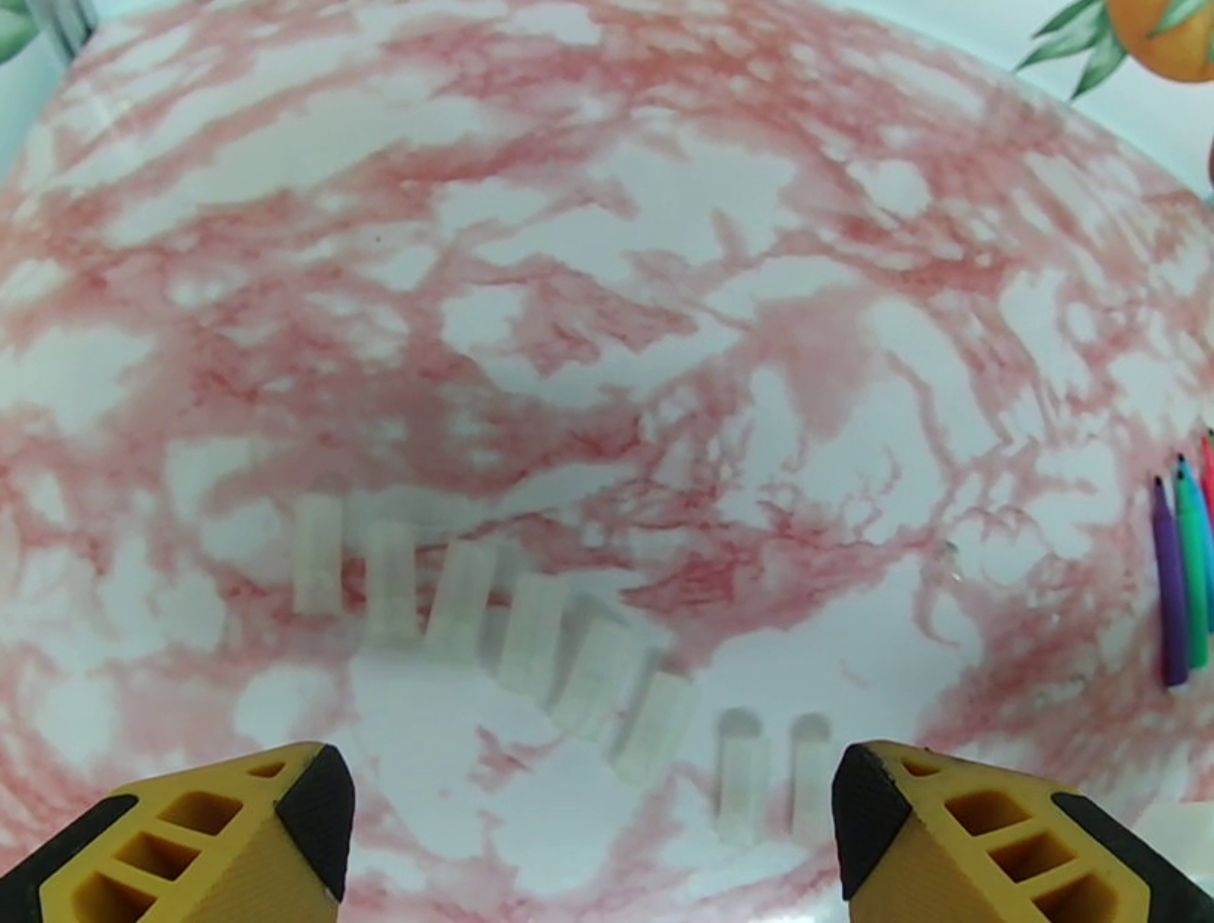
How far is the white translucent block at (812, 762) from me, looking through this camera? ~191 millimeters
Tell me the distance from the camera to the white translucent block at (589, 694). ~188 millimeters
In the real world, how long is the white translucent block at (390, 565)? ~38 millimeters
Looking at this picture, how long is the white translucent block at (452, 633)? ~37 millimeters
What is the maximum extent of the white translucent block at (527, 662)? ~37 millimeters
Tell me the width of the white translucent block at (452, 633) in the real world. ~15 millimeters
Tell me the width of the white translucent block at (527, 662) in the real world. ~16 millimeters
